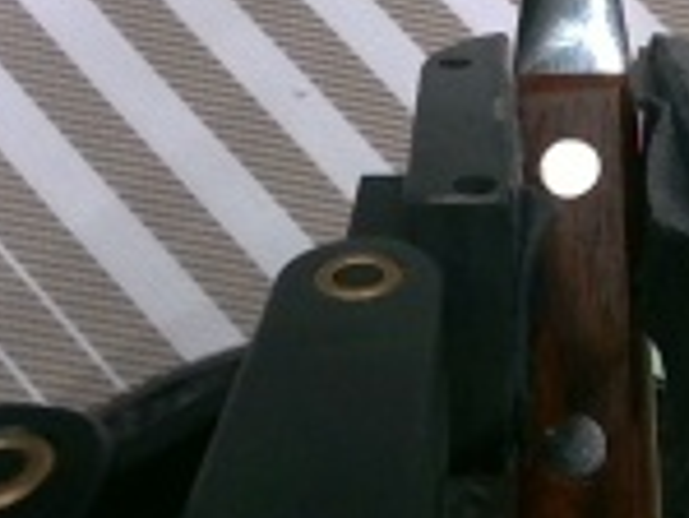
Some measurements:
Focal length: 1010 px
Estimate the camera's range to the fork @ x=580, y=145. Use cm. 10 cm
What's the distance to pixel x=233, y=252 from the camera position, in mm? 213 mm
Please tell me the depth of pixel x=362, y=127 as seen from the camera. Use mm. 216 mm
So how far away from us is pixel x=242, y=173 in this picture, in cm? 22 cm
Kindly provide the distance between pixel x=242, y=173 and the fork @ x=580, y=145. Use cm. 13 cm
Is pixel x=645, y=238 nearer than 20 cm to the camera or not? yes
